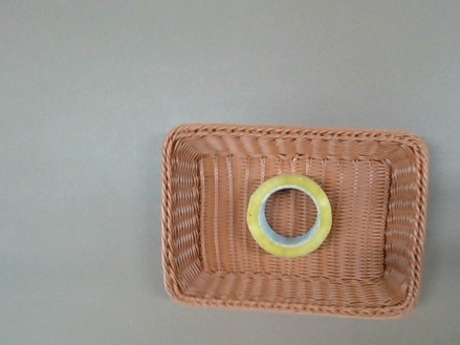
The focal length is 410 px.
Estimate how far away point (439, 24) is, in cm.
54.3
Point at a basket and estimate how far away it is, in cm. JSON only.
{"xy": [363, 273], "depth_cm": 58.9}
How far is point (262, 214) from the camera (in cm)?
55.5
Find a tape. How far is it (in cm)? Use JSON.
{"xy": [283, 246], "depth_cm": 55.2}
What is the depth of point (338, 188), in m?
0.574
